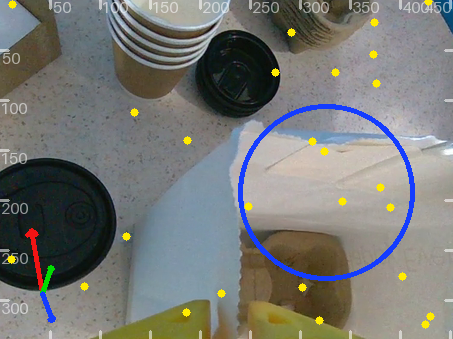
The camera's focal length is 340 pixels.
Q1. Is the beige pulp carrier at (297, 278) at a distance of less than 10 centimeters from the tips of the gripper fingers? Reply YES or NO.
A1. NO

